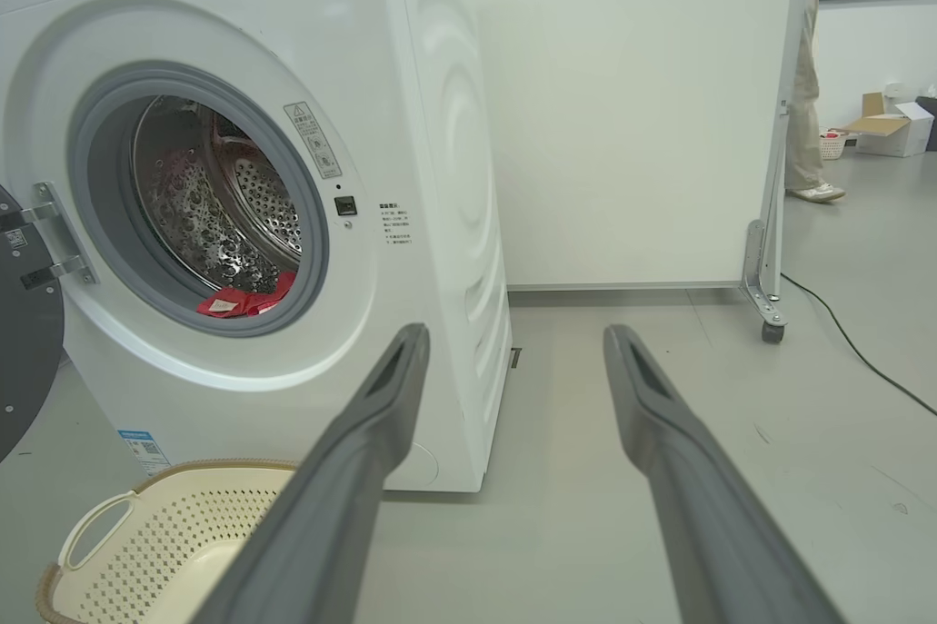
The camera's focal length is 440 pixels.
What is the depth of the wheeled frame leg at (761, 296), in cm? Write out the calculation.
True size ≈ 23.9 cm
Endpoints: (747, 232), (771, 343)
Size in the image = sqrt((771 - 747)^2 + (343 - 232)^2) = 114 px
Depth = focal length * true size / size in the image = 440 * 23.9 / 114 = 92.2 cm
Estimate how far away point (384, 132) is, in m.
0.426
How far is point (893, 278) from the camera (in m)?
1.101
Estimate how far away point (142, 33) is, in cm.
39.9
